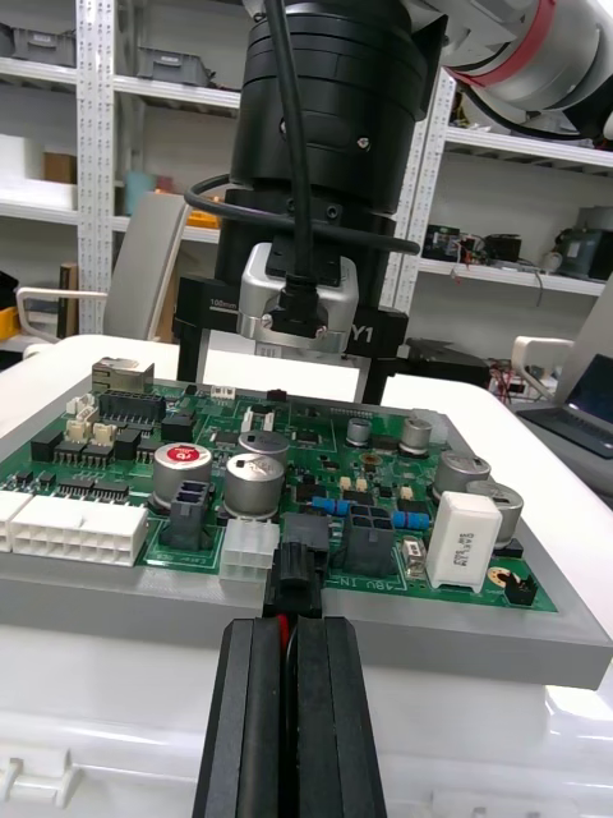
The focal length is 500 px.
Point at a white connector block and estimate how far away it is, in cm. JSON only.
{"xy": [41, 527], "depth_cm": 12.9}
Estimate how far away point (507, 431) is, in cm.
70.3
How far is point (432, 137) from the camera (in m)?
2.099
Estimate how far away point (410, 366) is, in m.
2.612
